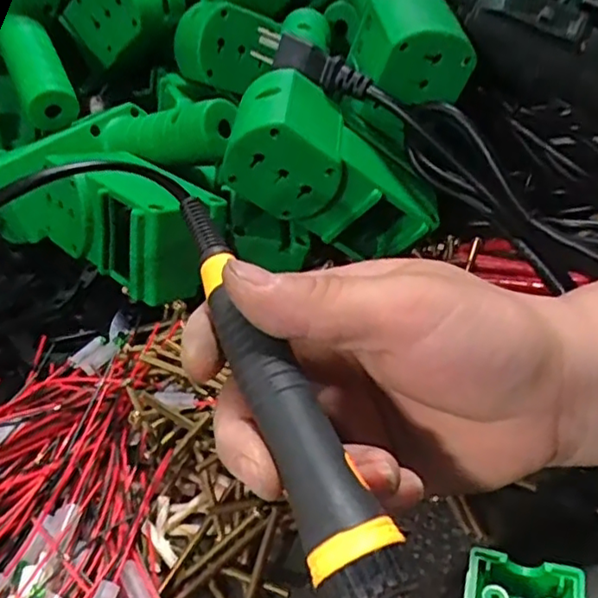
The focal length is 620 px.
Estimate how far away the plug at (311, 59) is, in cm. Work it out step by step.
Edge pixels: (258, 40), (368, 90)
Real size ≈ 6.3 cm
Size in pixels = sqrt((368 - 258)^2 + (90 - 40)^2) = 121 px
Depth = focal length * real size / size in pixels = 620 * 6.3 / 121 = 32.3 cm
